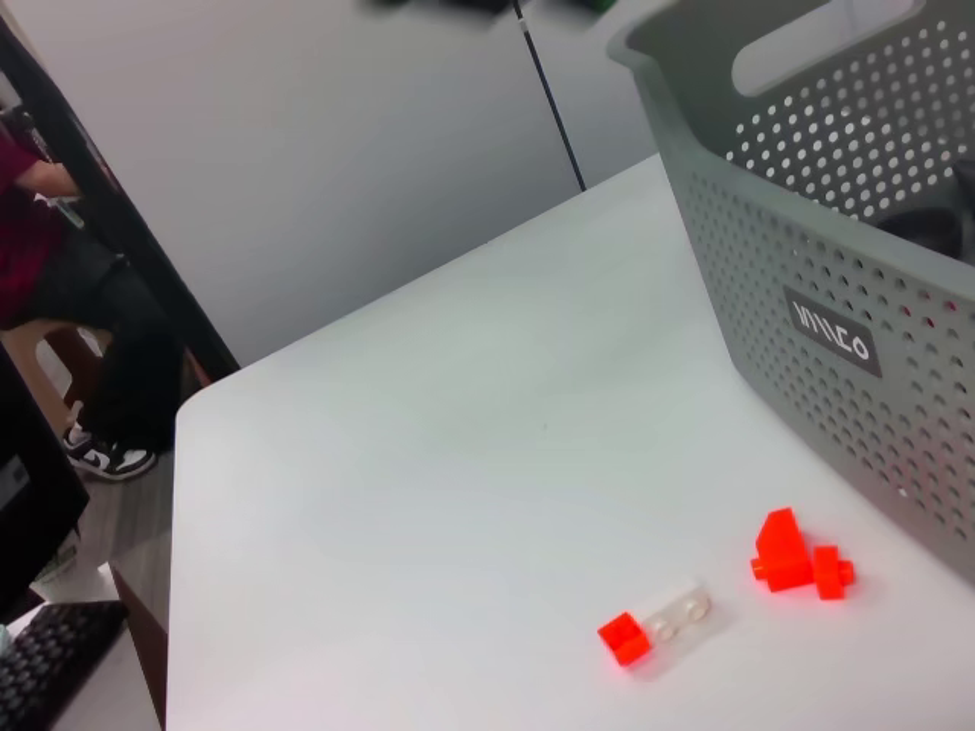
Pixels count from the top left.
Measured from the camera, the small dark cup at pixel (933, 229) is 51.7 centimeters away.
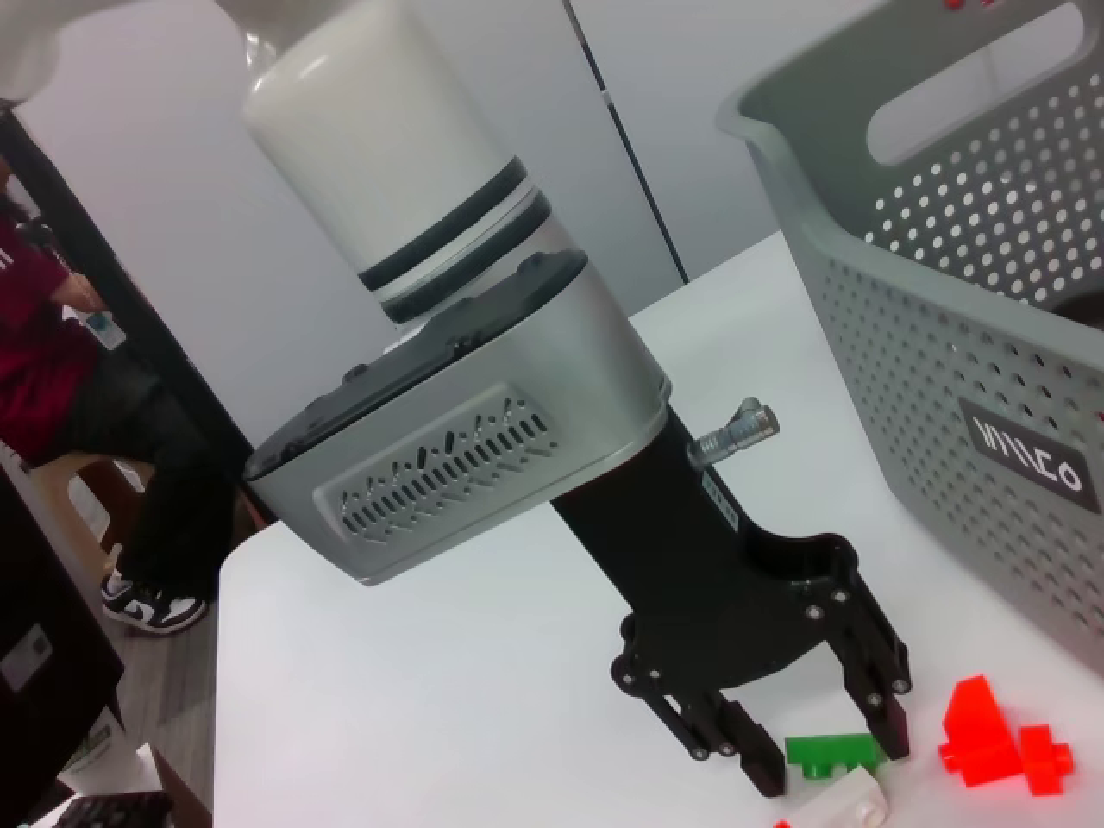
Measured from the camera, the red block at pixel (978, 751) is 34.2 centimeters away.
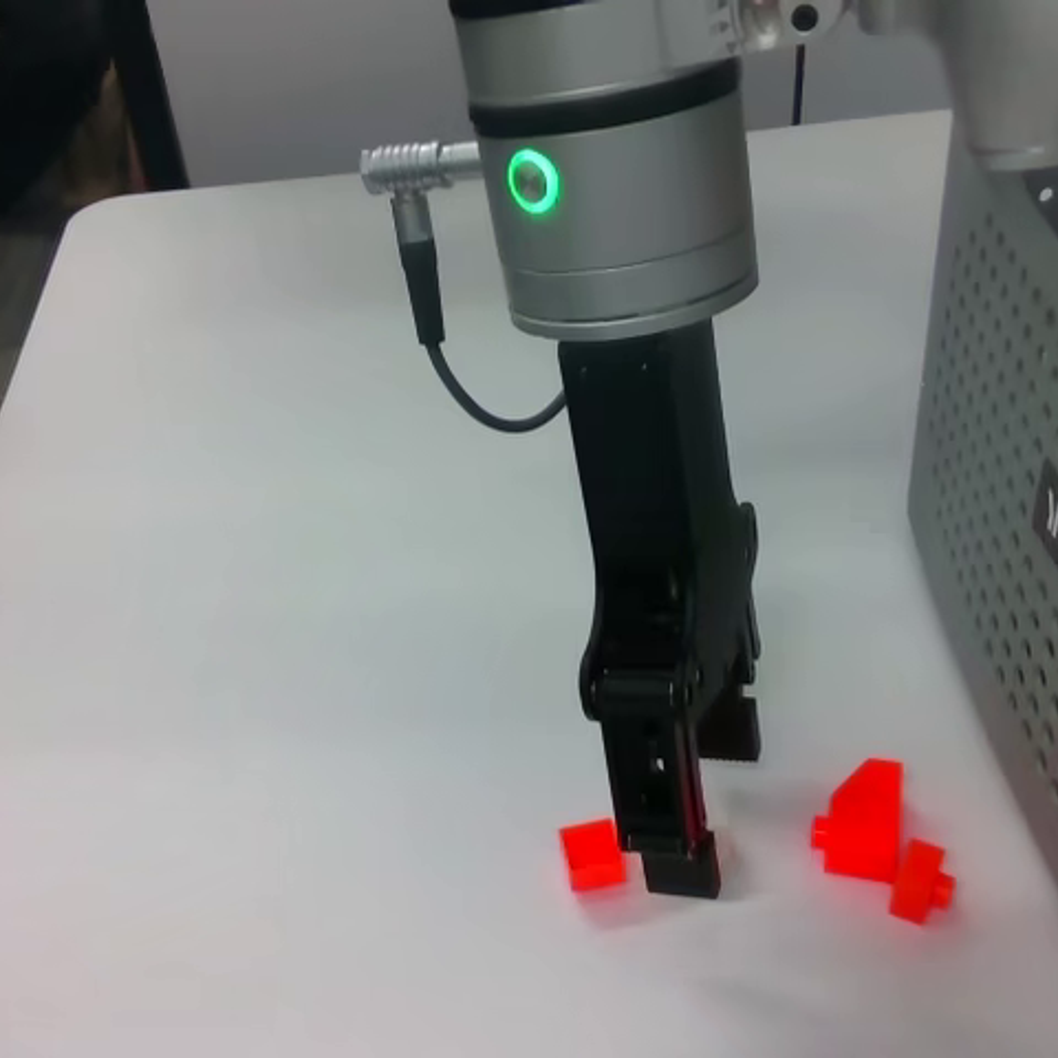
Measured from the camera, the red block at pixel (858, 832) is 36.8 centimeters away.
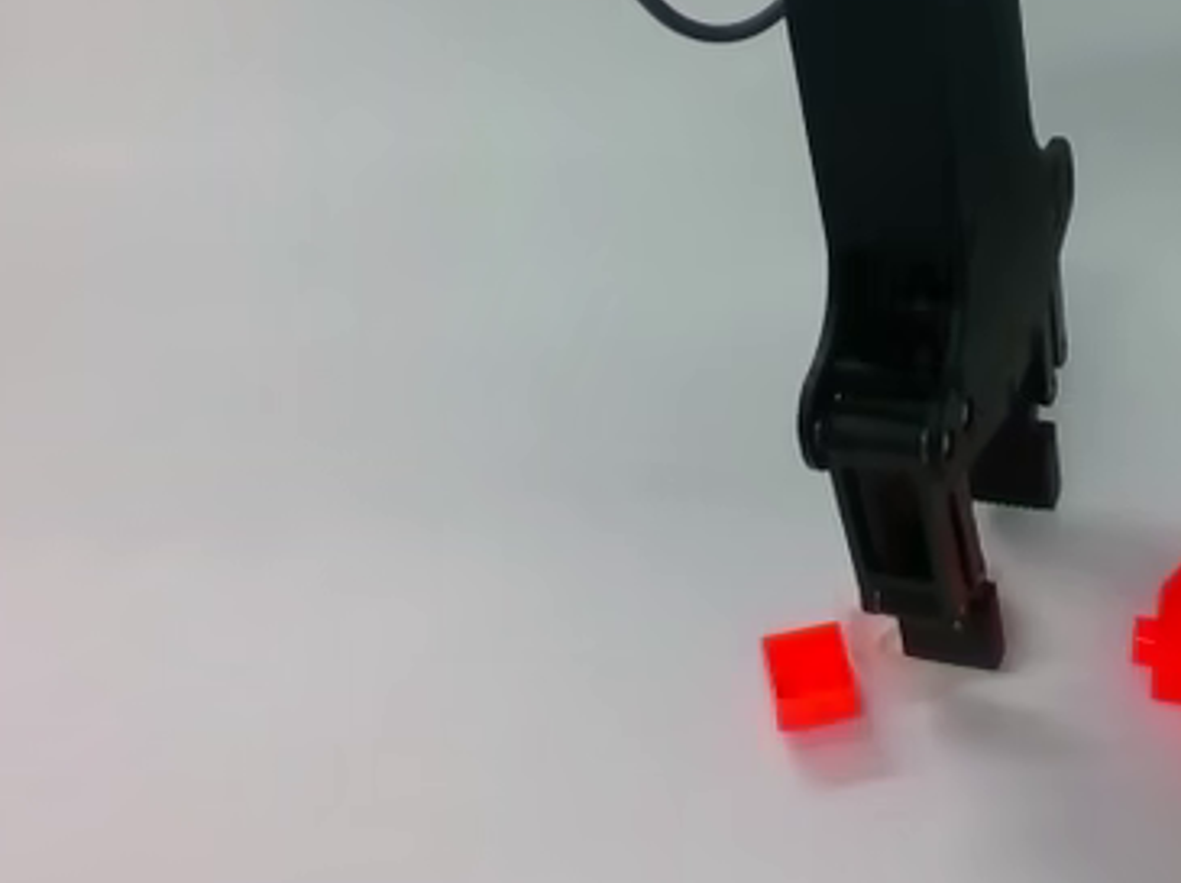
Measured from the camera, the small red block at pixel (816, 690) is 36.5 centimeters away.
